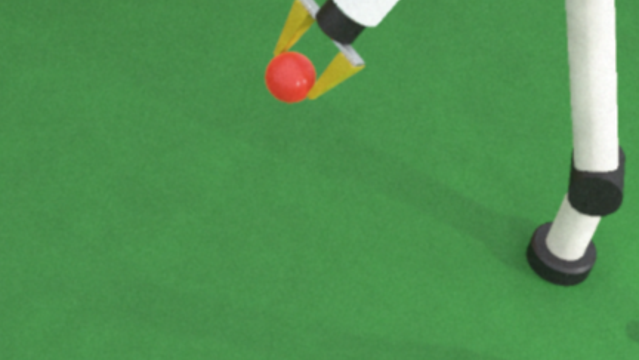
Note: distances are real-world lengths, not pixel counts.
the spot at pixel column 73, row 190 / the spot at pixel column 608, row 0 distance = 2.3 ft
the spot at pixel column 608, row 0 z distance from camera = 4.2 ft
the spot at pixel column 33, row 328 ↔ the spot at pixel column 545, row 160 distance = 2.5 ft
